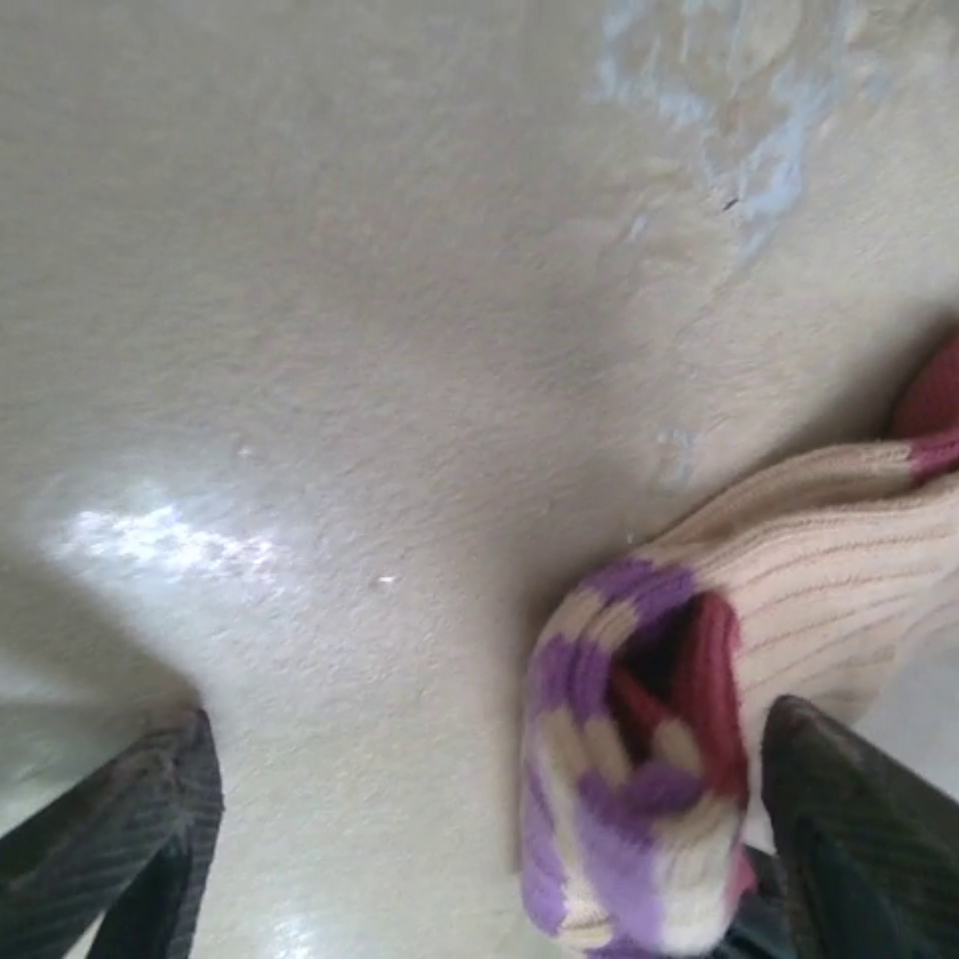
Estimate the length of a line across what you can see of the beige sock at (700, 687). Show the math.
True size ≈ 13.1 cm
Edge pixels: (534, 921), (935, 356)
Size in pixels = √((935 − 534)² + (921 − 356)²) = 693 px
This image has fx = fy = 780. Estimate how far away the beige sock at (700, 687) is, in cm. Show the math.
Distance = focal length × true size / size in pixels = 780 × 13.1 / 693 = 14.7 cm
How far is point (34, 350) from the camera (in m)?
0.066
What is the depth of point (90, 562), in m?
0.079
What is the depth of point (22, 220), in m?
0.061
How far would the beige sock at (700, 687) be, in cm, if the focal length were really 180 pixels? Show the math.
Distance = focal length × true size / size in pixels = 180 × 13.1 / 693 = 3.4 cm
